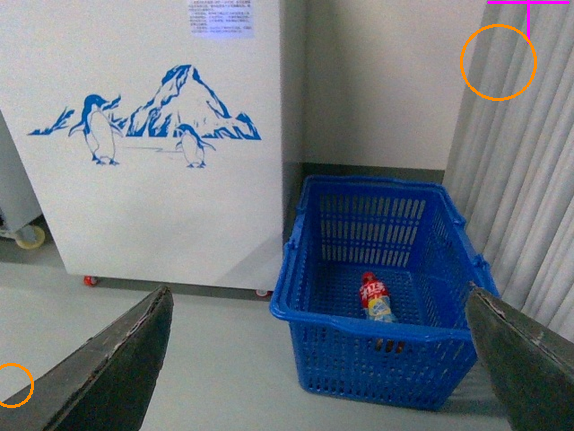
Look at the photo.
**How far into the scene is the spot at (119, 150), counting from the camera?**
0.636 m.

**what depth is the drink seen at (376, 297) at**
Estimated at 0.773 m.

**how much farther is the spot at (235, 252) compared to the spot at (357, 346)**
Estimated 0.178 m.

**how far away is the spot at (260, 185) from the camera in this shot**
Roughly 0.654 m.

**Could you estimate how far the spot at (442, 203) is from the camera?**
0.742 m or so.

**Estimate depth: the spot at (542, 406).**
0.074 m or so.

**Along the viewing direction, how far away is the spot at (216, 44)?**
About 0.532 m.

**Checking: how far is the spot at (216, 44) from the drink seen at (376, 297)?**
I'd say 0.578 m.

